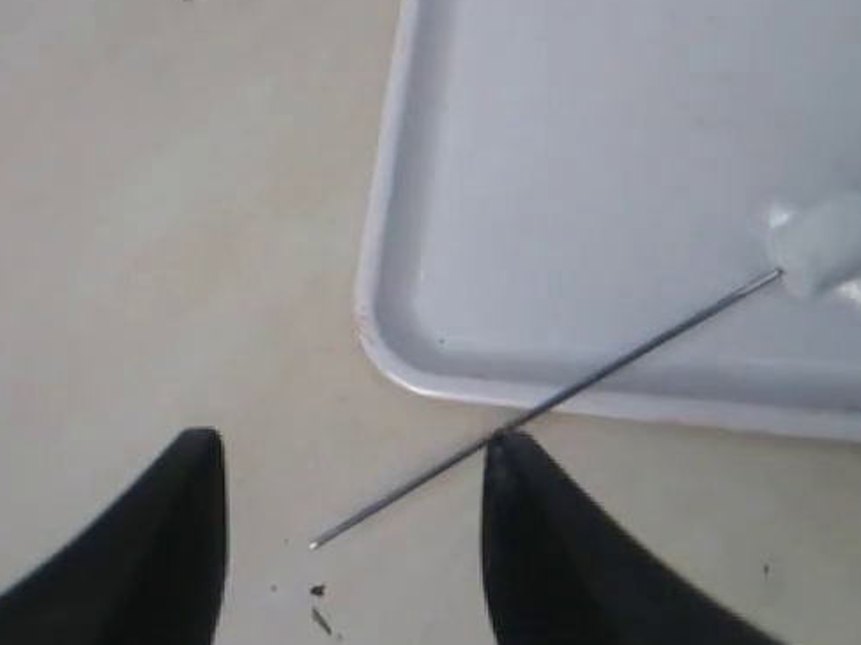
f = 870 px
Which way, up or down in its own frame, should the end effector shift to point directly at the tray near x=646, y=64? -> up
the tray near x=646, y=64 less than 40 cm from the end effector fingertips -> yes
